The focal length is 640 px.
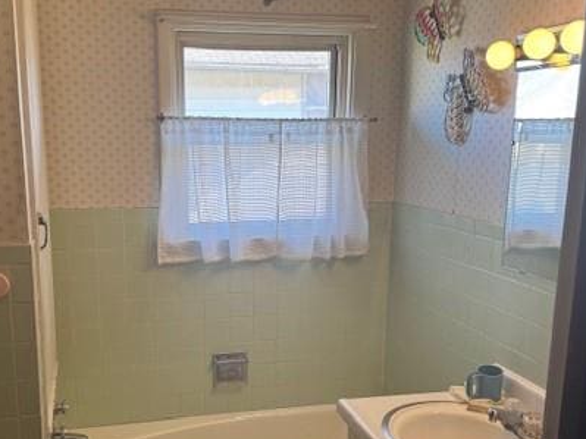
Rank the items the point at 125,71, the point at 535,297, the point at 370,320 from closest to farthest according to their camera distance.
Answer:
the point at 535,297
the point at 125,71
the point at 370,320

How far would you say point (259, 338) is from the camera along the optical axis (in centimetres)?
297

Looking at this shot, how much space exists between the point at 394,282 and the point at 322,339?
0.44 m

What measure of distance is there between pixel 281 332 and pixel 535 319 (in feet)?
4.07

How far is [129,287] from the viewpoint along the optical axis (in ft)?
9.00

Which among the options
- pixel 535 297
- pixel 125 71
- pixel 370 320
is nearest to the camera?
pixel 535 297

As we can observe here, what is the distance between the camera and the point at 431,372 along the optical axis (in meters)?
2.76

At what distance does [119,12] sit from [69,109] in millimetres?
438

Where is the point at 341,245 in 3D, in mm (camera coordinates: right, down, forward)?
(218, 124, 2966)

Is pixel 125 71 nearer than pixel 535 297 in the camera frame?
No

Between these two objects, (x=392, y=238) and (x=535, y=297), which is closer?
(x=535, y=297)

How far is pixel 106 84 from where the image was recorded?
2.62m

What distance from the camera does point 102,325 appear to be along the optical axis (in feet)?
8.95

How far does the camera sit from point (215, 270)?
2847 millimetres

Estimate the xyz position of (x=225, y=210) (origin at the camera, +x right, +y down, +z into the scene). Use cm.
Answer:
(-30, -4, 278)

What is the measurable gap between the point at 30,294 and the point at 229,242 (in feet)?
3.83

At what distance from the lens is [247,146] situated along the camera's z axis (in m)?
2.77

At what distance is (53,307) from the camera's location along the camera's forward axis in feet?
8.47

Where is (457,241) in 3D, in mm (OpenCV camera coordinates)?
(630, 89, 2548)

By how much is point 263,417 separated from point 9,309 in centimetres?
154

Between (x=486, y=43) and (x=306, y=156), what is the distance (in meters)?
0.85

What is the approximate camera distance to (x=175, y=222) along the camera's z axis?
2.71 meters
